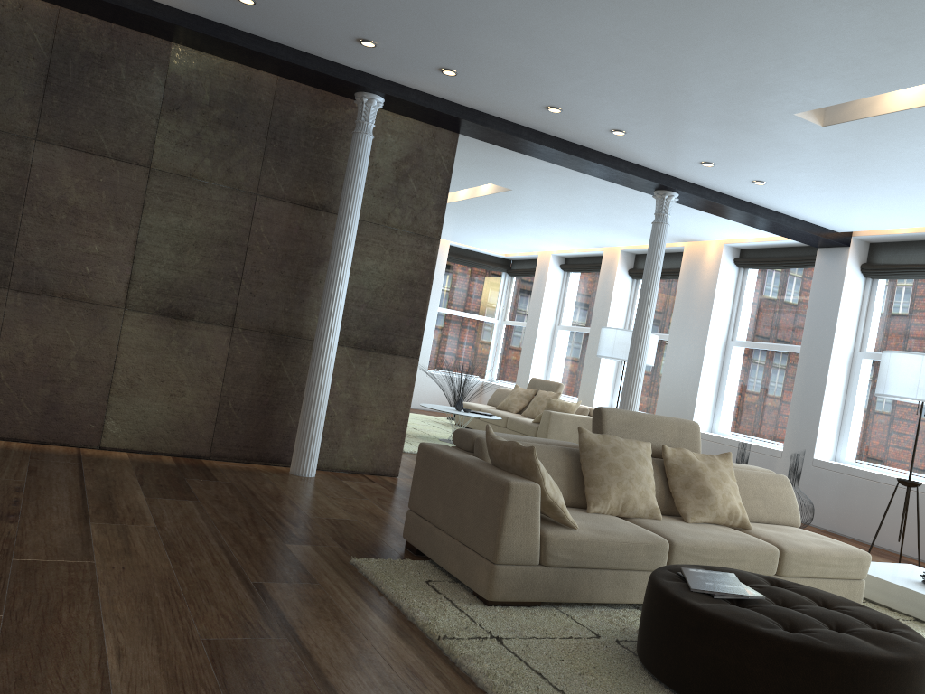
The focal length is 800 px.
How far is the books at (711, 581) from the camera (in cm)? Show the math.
Opposite edges: (681, 568), (749, 597)
Actual size ≈ 30.0 cm
Size in pixels = √((749 − 681)² + (597 − 568)²) = 74 px
Distance from the camera = focal length × actual size / size in pixels = 800 × 30.0 / 74 = 324.3 cm
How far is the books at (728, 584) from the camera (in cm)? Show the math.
Opposite edges: (689, 587), (763, 594)
Actual size ≈ 30.2 cm
Size in pixels = √((763 − 689)² + (594 − 587)²) = 74 px
Distance from the camera = focal length × actual size / size in pixels = 800 × 30.2 / 74 = 326.5 cm
